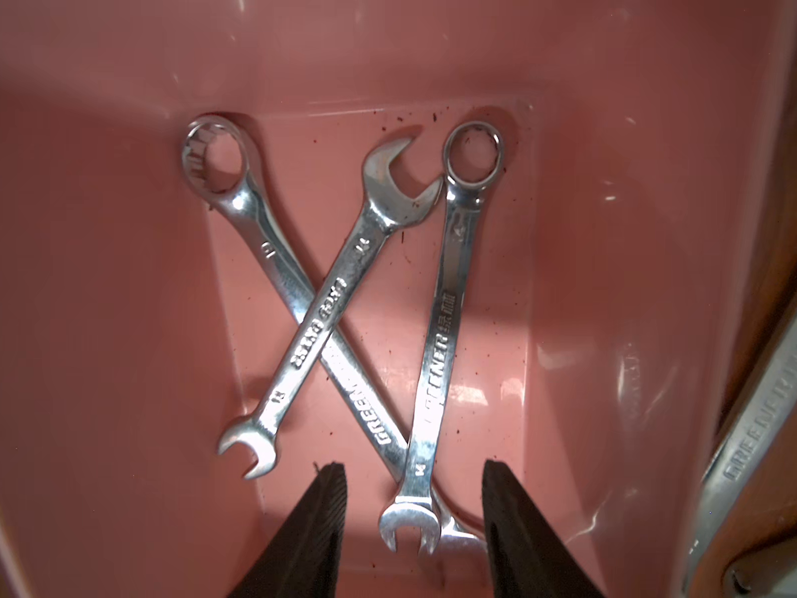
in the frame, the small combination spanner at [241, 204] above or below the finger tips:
above
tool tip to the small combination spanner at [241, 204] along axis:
0.065 m
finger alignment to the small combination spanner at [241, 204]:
0.070 m to the left / 0.060 m up
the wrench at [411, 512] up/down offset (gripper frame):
0.068 m down
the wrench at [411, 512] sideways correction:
0.006 m to the left
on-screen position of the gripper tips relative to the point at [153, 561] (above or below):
above
